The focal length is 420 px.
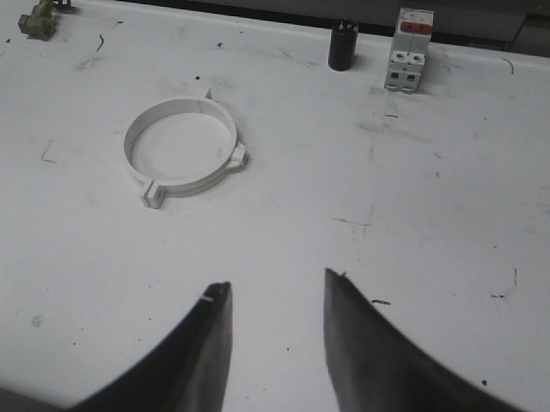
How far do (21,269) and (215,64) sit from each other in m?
0.312

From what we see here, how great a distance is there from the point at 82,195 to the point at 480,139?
416 millimetres

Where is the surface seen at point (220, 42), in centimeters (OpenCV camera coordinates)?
(-6.7, -19.8, 54.9)

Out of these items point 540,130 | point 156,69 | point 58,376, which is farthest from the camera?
point 156,69

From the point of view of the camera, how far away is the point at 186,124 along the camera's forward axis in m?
0.476

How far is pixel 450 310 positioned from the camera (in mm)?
353

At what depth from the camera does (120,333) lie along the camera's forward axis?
352 millimetres

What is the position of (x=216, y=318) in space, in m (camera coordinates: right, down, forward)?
(-0.012, 0.026, 0.091)

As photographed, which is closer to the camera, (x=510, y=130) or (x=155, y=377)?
(x=155, y=377)

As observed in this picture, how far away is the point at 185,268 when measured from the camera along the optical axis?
382mm

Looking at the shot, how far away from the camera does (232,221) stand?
1.335 ft

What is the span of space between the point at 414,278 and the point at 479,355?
0.244ft

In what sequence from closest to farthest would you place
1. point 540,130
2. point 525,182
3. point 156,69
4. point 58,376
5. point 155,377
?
1. point 155,377
2. point 58,376
3. point 525,182
4. point 540,130
5. point 156,69

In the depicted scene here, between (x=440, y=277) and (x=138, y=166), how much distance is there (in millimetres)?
312

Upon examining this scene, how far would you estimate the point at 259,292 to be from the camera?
367 mm

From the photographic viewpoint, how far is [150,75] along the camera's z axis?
0.520 meters

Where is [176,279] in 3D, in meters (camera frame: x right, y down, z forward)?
(-0.085, 0.074, 0.376)

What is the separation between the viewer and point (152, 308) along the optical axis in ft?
1.189

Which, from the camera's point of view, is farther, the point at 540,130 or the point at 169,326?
the point at 540,130

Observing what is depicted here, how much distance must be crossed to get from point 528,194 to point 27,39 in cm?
62.6

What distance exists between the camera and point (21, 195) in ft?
1.411

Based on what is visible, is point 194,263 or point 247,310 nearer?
point 247,310

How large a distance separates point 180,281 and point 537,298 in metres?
0.303
